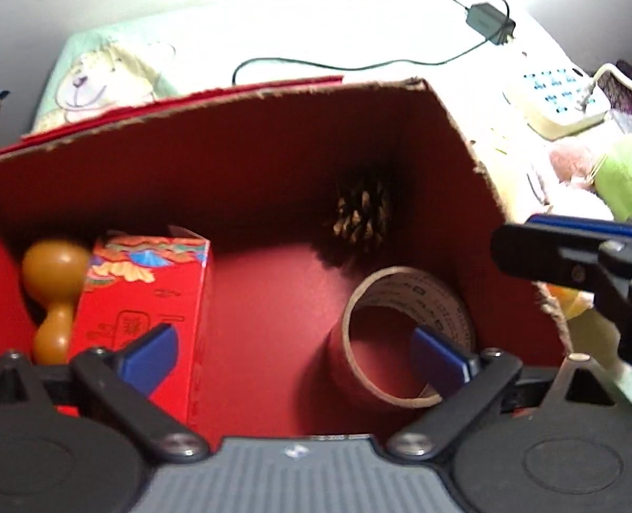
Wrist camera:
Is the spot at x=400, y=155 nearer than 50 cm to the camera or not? yes
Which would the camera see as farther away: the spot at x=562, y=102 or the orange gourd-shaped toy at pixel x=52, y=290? It would be the spot at x=562, y=102.
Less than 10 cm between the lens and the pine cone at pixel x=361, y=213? no
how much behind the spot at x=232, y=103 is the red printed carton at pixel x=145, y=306 Close to 3.3 cm.
